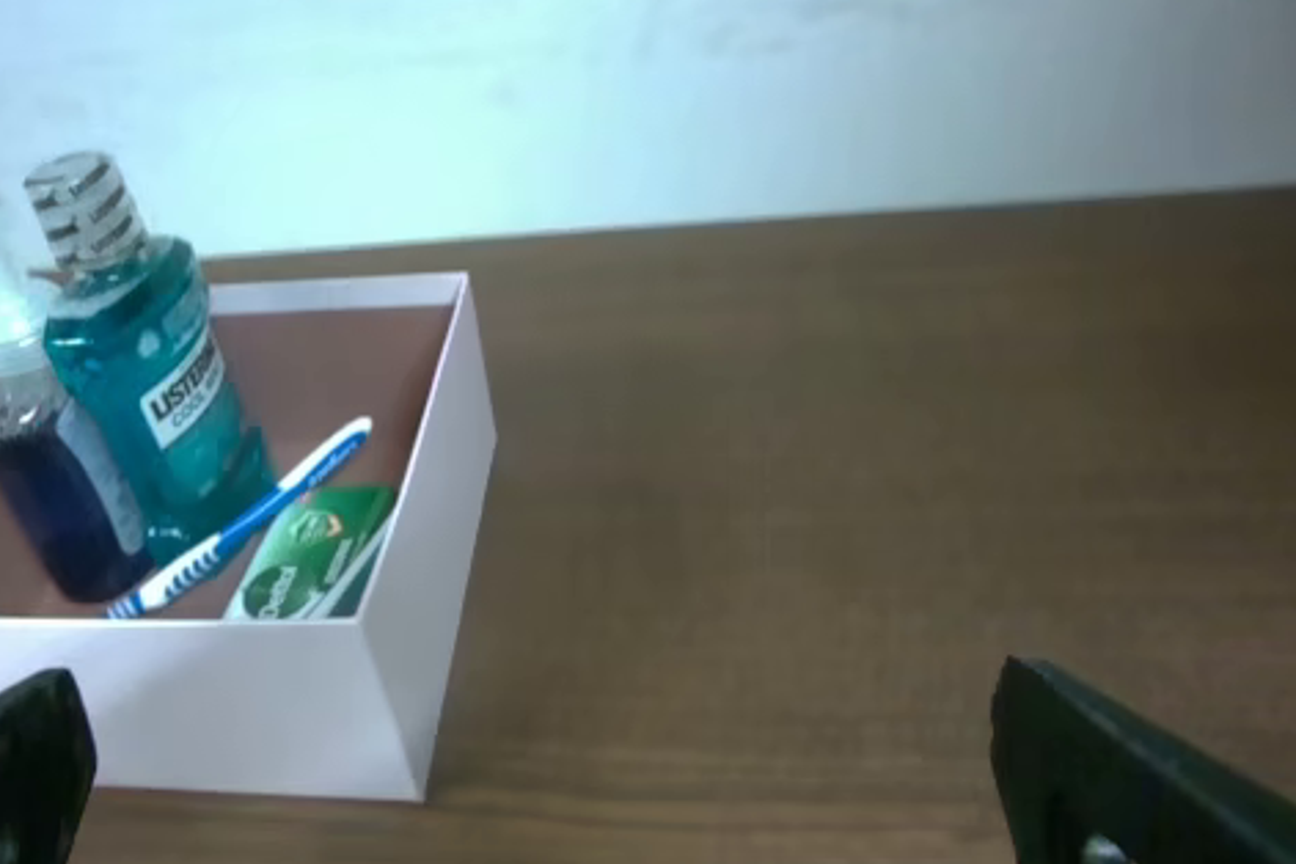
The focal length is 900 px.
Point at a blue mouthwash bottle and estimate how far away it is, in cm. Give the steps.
Position in the image: (136, 361)
Endpoints: (66, 155), (206, 535)
Apparent span = sqrt((206 - 66)**2 + (535 - 155)**2) = 405 px
Real span ~ 15.9 cm
Depth = focal length * real span / apparent span = 900 * 15.9 / 405 = 35.3 cm
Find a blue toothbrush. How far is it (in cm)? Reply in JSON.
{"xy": [210, 554], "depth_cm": 36.9}
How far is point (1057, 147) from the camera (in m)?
0.582
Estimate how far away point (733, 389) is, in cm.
45.2
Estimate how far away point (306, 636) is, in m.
0.244
